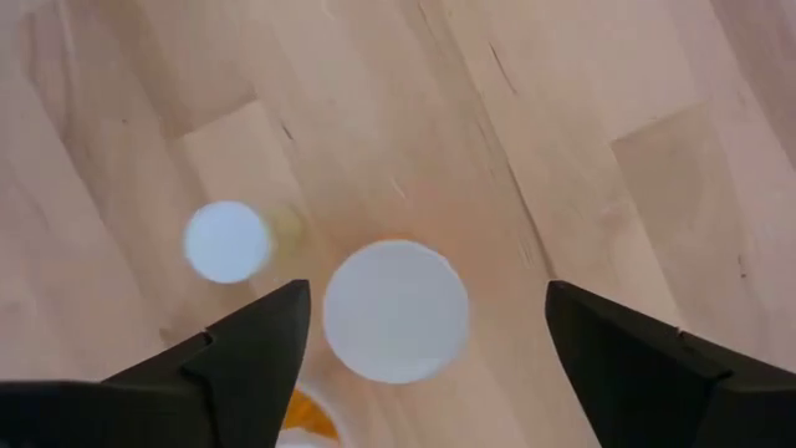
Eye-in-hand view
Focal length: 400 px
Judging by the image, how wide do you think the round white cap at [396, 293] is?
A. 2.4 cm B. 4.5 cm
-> B
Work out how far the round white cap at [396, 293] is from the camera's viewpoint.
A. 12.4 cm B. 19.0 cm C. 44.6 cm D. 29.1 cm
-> A
